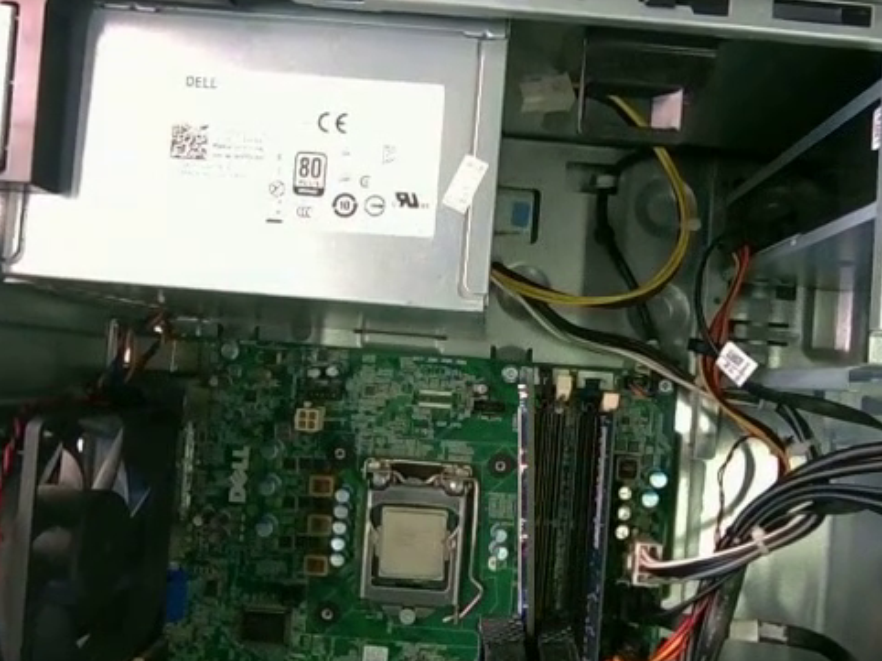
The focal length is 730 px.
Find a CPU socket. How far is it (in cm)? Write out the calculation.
Position in the image: (418, 500)
Edges: (417, 604), (421, 462)
Span in pixels = sqrt((421 - 417)**2 + (604 - 462)**2) = 142 px
Actual span ~ 6.5 cm
Depth = focal length * actual span / span in pixels = 730 * 6.5 / 142 = 33.4 cm
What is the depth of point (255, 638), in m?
0.334
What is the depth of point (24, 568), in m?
0.195
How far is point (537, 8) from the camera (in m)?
0.192
